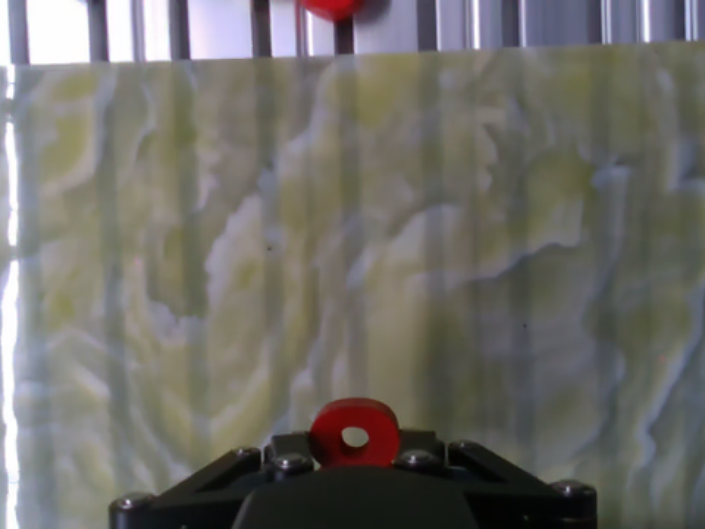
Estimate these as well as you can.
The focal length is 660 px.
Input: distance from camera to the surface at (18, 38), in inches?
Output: 12
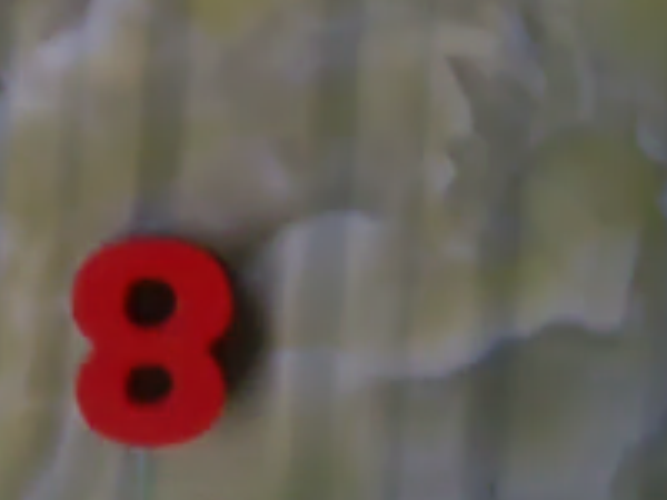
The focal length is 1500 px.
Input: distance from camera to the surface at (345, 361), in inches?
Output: 13
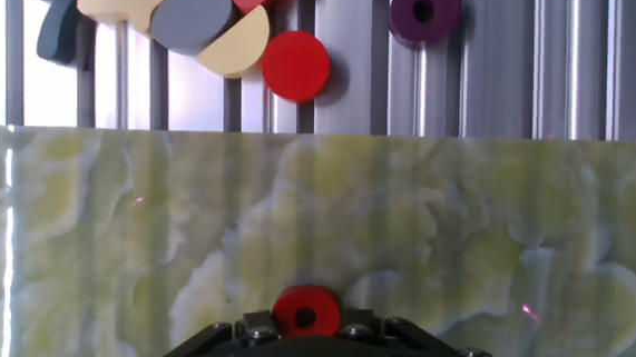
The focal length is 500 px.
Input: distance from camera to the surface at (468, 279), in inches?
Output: 10
